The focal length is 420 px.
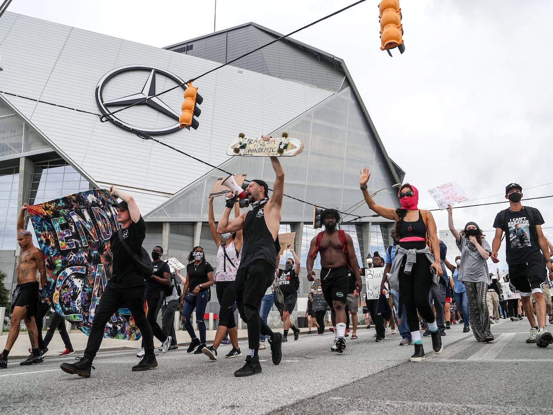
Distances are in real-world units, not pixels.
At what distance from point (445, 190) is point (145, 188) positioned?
2552 centimetres

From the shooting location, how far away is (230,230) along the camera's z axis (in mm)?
4503

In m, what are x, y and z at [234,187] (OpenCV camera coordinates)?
(-0.48, -0.23, 4.77)

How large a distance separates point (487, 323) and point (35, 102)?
104 ft

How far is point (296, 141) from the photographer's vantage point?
13.1ft

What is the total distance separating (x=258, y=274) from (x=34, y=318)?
395 cm

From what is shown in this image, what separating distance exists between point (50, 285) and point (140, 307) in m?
1.95

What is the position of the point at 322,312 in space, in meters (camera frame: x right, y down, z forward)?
(1.50, 3.45, 13.79)

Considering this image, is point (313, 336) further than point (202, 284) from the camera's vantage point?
Yes

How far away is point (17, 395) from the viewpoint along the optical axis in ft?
9.52

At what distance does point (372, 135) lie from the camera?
131 ft

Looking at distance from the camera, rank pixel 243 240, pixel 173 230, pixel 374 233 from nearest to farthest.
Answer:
pixel 243 240 → pixel 173 230 → pixel 374 233

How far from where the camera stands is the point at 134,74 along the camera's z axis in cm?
3217

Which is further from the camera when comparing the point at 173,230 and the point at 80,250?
the point at 173,230

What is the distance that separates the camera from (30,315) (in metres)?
5.87

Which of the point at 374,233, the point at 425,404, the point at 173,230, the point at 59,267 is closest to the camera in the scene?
the point at 425,404

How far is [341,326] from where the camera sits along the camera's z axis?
5.61m

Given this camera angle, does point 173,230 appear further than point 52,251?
Yes

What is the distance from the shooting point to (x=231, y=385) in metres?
3.10

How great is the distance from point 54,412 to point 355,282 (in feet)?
17.3

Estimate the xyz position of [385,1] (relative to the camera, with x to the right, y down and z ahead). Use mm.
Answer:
(1882, -3566, 7288)

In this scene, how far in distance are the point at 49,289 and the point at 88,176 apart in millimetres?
24224

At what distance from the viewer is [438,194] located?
5.85m
